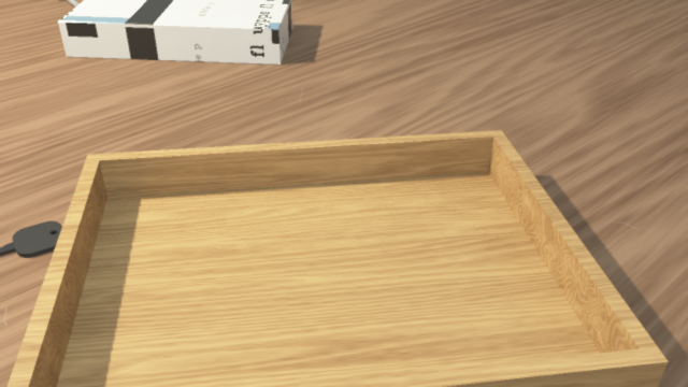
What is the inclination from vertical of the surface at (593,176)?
90°
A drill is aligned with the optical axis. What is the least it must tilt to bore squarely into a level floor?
56°
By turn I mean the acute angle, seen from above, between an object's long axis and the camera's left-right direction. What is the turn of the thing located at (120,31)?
3°
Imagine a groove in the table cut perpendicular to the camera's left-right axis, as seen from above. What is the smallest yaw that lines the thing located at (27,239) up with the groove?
58°
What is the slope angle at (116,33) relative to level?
90°
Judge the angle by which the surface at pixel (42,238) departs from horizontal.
0°
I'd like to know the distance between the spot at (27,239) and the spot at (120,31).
265 mm
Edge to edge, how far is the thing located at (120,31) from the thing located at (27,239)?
244 mm
